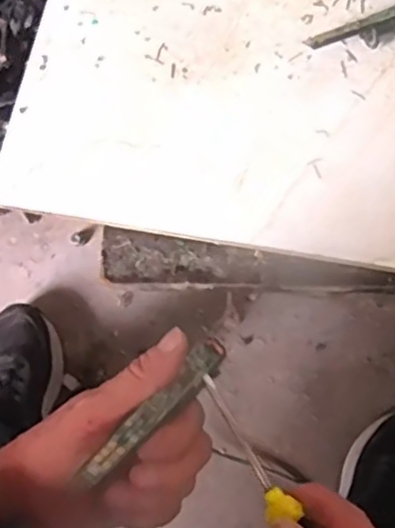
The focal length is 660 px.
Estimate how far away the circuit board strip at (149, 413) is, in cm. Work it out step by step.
Edges: (219, 343), (82, 488)
Physical span ≈ 10.1 cm
Span in pixels = sqrt((219 - 82)^2 + (488 - 343)^2) = 199 px
Depth = focal length * physical span / span in pixels = 660 * 10.1 / 199 = 33.5 cm
